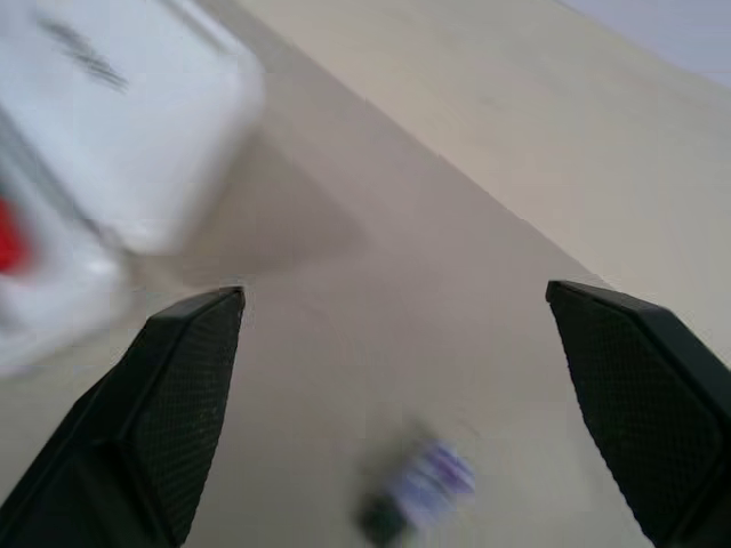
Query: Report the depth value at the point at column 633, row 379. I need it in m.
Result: Depth: 0.071 m.
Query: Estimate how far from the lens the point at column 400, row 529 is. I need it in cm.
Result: Roughly 14.8 cm.
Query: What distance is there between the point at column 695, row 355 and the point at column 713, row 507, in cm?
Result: Roughly 2.0 cm in a straight line.
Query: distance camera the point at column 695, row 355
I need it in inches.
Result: The point at column 695, row 355 sits about 2.6 in away.
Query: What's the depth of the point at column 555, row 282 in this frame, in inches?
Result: Close to 4.0 in.
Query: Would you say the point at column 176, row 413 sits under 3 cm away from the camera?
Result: No.
